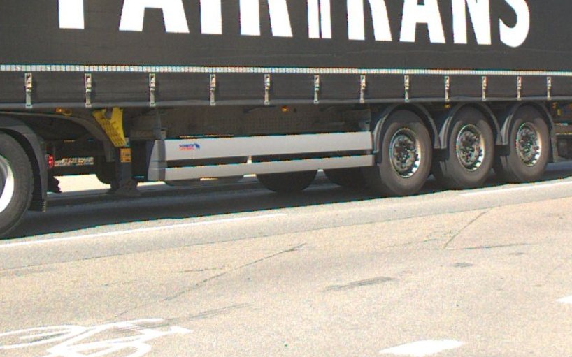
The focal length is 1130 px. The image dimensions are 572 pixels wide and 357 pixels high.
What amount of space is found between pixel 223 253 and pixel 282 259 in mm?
517

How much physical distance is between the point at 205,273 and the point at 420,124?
21.2 feet

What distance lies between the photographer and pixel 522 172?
52.2ft

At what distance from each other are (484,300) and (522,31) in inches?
348

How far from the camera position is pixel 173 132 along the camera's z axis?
1242 centimetres

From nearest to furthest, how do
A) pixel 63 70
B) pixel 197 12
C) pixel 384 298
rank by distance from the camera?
pixel 384 298
pixel 63 70
pixel 197 12

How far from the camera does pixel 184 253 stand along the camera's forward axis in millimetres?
9458

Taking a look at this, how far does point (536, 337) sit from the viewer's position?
6835 mm

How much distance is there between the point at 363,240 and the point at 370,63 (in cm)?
390

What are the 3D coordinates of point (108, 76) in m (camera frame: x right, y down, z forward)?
(-1.79, -0.98, 11.29)

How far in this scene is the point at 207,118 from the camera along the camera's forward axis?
12.7 m

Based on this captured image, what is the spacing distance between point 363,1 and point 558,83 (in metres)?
4.14

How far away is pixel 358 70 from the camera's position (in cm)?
1364

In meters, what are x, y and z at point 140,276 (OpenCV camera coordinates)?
(-1.08, 0.70, 8.47)

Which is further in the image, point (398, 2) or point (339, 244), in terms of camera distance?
point (398, 2)

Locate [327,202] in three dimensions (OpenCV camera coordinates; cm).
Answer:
(49, 27, 1341)

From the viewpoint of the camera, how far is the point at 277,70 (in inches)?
497

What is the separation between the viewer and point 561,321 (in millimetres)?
7032

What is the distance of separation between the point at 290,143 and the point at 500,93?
392 cm

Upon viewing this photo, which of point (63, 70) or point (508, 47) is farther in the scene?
point (508, 47)

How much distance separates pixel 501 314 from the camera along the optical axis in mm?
7231

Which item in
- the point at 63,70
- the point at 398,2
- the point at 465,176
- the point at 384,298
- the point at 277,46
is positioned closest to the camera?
the point at 384,298
